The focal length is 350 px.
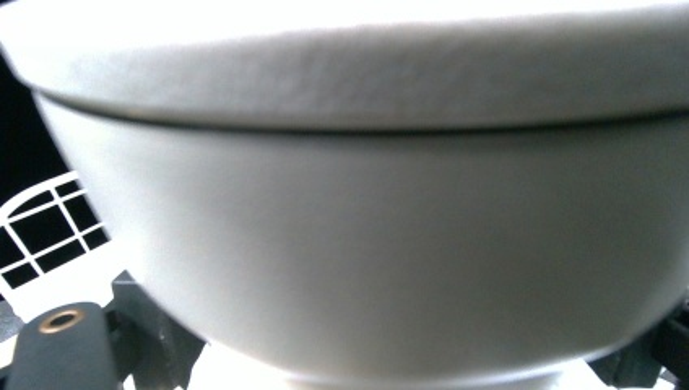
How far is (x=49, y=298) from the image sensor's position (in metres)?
0.193

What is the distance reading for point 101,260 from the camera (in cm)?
21.6

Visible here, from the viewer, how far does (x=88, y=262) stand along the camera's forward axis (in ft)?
0.706

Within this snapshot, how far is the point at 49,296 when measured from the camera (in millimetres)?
193

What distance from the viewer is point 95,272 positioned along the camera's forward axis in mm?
208

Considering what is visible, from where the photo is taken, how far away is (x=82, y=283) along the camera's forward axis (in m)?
0.201

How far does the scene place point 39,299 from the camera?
7.56 inches
